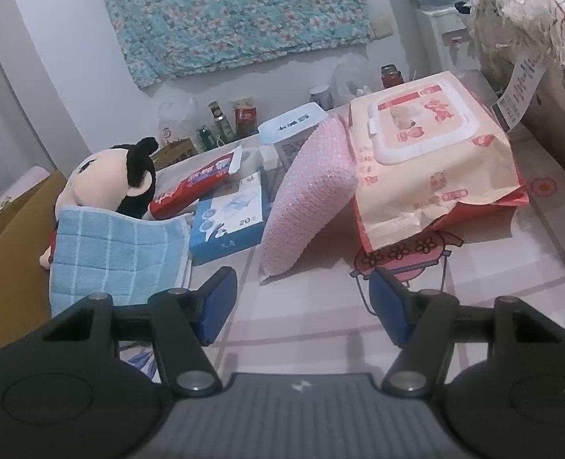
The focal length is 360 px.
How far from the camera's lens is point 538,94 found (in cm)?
24.5

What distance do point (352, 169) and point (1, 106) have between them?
5.705ft

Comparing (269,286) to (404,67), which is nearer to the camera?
(269,286)

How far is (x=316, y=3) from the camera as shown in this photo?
139.4 centimetres

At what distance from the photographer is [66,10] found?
4.051 ft

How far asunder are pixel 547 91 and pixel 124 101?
184.9 cm

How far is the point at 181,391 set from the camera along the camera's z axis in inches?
2.23

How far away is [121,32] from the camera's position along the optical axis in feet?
5.182

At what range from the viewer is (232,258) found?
295mm

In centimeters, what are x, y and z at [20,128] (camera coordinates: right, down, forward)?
(-125.0, -43.1, 131.6)

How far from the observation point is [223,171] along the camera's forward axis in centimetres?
34.9

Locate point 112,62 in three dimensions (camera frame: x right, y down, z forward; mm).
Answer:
(-901, -839, 1575)

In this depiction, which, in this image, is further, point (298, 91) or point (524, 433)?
point (298, 91)

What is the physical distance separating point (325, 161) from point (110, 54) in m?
1.831

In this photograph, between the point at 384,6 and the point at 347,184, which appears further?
the point at 384,6

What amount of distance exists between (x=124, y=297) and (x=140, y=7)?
176.4cm

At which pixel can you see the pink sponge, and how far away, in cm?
(304, 204), 22.6 cm

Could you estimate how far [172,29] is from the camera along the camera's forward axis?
1542 millimetres
